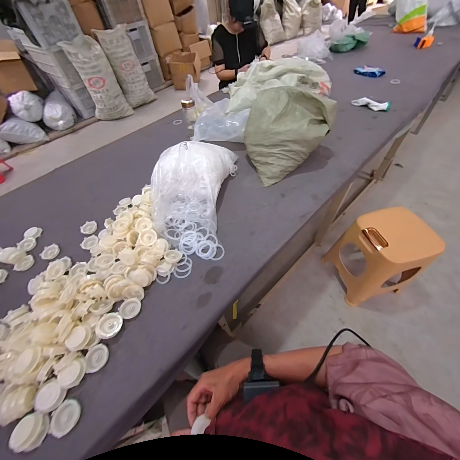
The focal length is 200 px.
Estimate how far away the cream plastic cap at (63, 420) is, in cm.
44.0
